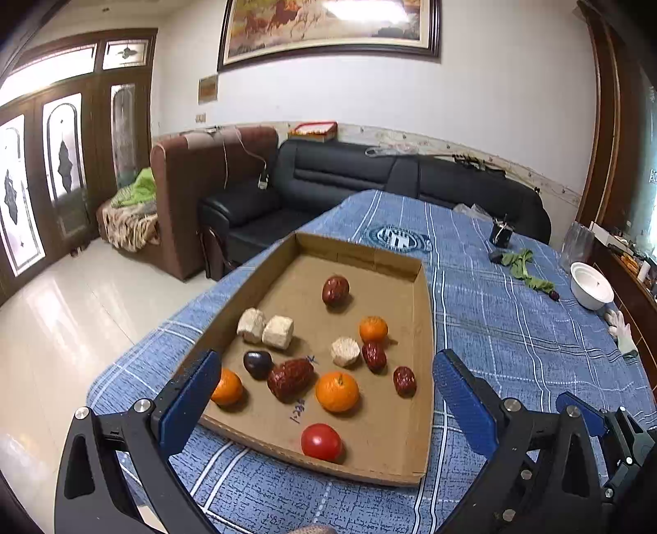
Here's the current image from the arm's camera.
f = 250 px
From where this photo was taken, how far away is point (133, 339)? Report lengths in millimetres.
1093 mm
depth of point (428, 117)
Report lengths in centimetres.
129.5 cm
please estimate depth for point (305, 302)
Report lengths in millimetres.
309 mm
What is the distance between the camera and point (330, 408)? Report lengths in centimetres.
18.6 cm
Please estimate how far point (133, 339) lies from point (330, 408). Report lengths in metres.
1.449 m
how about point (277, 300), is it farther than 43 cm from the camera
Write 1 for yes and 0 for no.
0
